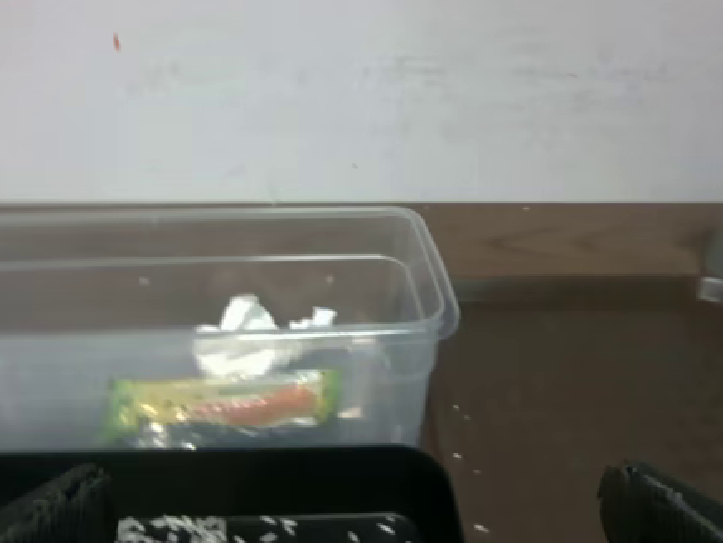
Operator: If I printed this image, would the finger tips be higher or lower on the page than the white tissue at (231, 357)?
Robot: lower
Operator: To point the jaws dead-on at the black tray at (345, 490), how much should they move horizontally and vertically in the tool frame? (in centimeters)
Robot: 0.5 cm left, 12.9 cm down
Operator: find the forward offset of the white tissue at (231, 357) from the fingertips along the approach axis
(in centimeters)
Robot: 12.8 cm
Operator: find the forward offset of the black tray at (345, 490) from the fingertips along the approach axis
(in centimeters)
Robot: 12.6 cm
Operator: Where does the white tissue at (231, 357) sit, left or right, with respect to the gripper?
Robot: left
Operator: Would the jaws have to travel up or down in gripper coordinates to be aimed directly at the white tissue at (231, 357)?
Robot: down
